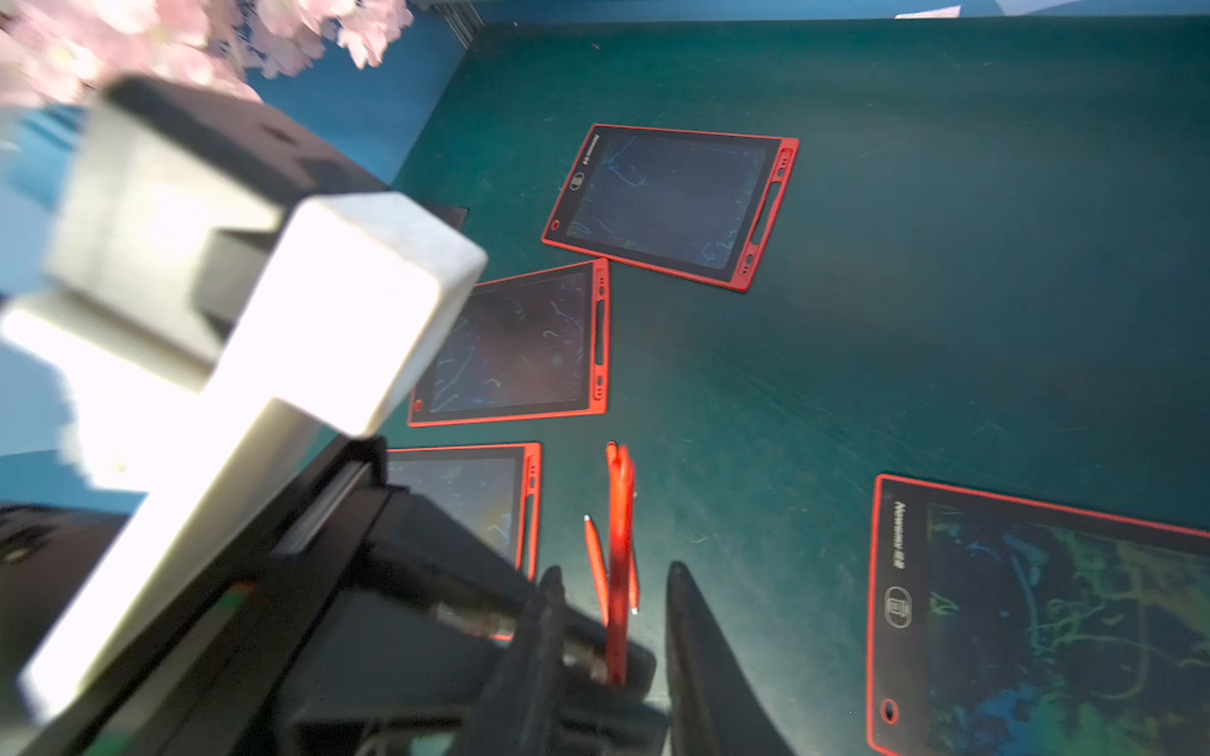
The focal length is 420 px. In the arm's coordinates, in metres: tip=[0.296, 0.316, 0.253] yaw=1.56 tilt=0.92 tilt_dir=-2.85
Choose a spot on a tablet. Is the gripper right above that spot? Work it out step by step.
Tablet: pixel (670, 200)
Going straight down, the gripper lands at: (732, 561)
Offset right in the picture ~ -0.026 m
Offset up in the picture ~ 0.301 m
Picture right, in the arm's axes = (cos(yaw), sin(yaw)) = (cos(1.56), sin(1.56)) = (0.011, 1.000)
Picture up, in the arm's axes = (-sin(yaw), cos(yaw)) = (-1.000, 0.011)
Move = offset right * picture right + offset up * picture up = -0.026 * (0.011, 1.000) + 0.301 * (-1.000, 0.011) = (-0.301, -0.023) m
Goal = tip + move = (0.296, 0.316) + (-0.301, -0.023) = (-0.005, 0.293) m
Distance to move = sqrt((-0.301)**2 + (-0.023)**2) = 0.302 m
Lined up (within 0.02 m)? 0.302 >= 0.02, so no
